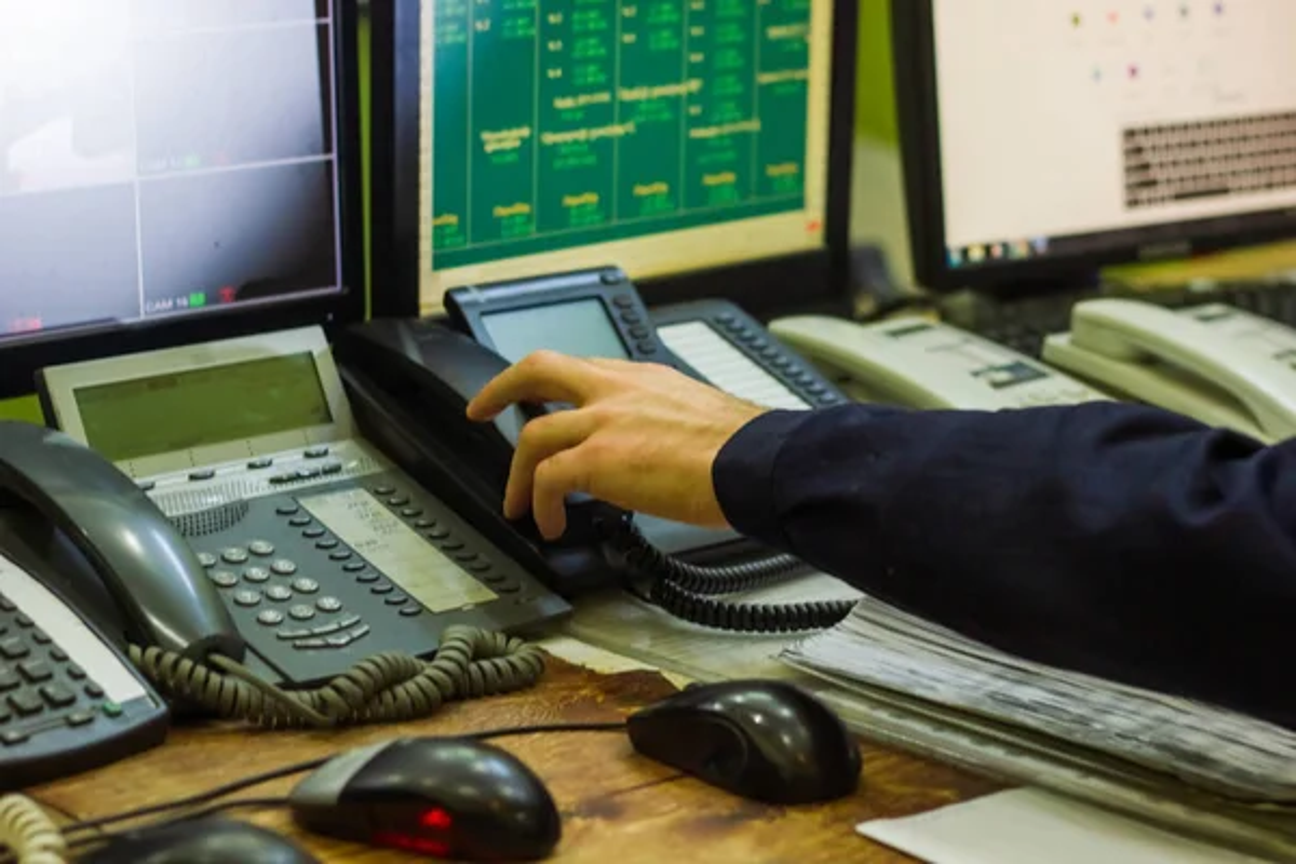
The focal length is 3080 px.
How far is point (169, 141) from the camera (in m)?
1.488
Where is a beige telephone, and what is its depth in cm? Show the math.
Pixel: (925, 363)
Edge pixels: (770, 329), (1102, 398)
Size in the image = √((1102 − 770)² + (398 − 329)²) = 339 px
Physical size ≈ 18.9 cm
Distance from the camera = focal length × physical size ÷ size in the image = 3080 × 18.9 ÷ 339 = 171.7 cm
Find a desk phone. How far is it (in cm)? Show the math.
Pixel: (292, 502)
Edge pixels: (76, 363), (513, 631)
Size in the image = √((513 − 76)² + (631 − 363)²) = 513 px
Physical size ≈ 24.0 cm
Distance from the camera = focal length × physical size ÷ size in the image = 3080 × 24.0 ÷ 513 = 144.1 cm
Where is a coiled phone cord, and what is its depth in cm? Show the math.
Pixel: (355, 687)
Edge pixels: (165, 692), (541, 670)
Size in the image = √((541 − 165)² + (692 − 670)²) = 377 px
Physical size ≈ 16.0 cm
Distance from the camera = focal length × physical size ÷ size in the image = 3080 × 16.0 ÷ 377 = 130.7 cm
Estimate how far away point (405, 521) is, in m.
1.451
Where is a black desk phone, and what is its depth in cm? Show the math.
Pixel: (582, 325)
Edge pixels: (353, 329), (837, 605)
Size in the image = √((837 − 353)² + (605 − 329)²) = 557 px
Physical size ≈ 27.3 cm
Distance from the camera = focal length × physical size ÷ size in the image = 3080 × 27.3 ÷ 557 = 151.0 cm
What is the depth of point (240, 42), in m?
1.501
